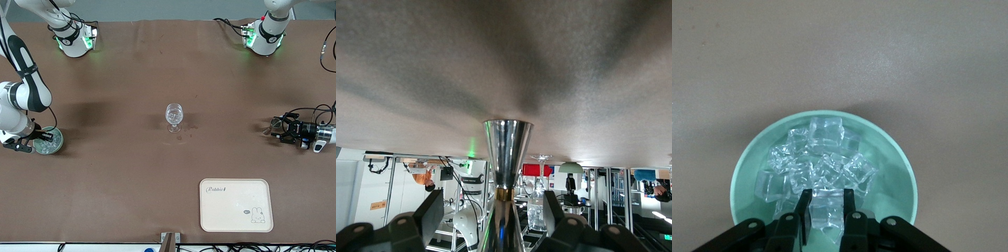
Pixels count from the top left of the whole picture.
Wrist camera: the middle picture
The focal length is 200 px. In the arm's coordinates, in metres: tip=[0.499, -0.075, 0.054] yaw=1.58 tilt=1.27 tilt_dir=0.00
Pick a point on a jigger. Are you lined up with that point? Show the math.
Jigger: pixel (507, 152)
Spot straight below the gripper: (496, 128)
Gap right in the image: about 0.010 m
Gap up in the image: about 0.028 m (as if seen from straight overhead; perspective puts the point's pixel below the landing spot)
Image right, in the arm's axes = (cos(yaw), sin(yaw)) = (cos(1.58), sin(1.58)) = (-0.009, 1.000)
Image up, in the arm's axes = (-sin(yaw), cos(yaw)) = (-1.000, -0.009)
Move = gap right * image right + gap up * image up = 0.010 * (-0.009, 1.000) + 0.028 * (-1.000, -0.009) = (-0.028, 0.010) m
Target = tip + move = (0.499, -0.075) + (-0.028, 0.010) = (0.471, -0.065) m
Distance to move = sqrt((-0.028)^2 + 0.010^2) = 0.030 m
Lined up (within 0.02 m)? 0.030 >= 0.02, so no
